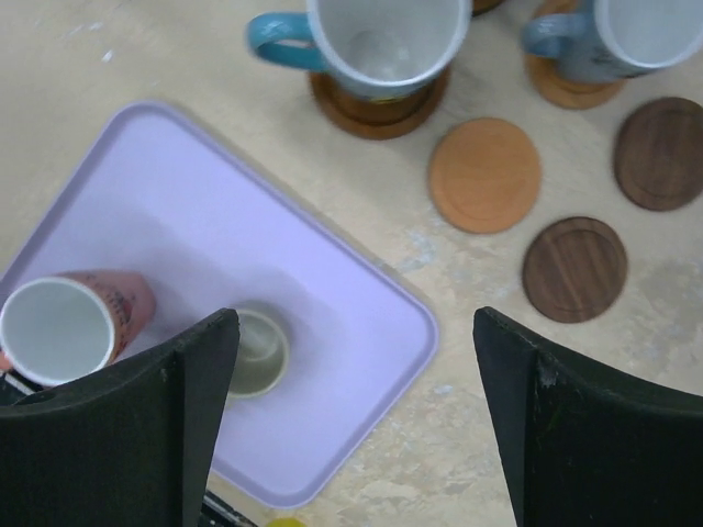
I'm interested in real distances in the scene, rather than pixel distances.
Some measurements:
d(the point at (647, 182), the point at (285, 240)): 0.299 metres
camera depth of the point at (298, 474): 0.378 metres
distance the point at (298, 474) to the point at (309, 190): 0.247 metres
measured distance the point at (446, 190) to the point at (376, 456): 0.238 metres
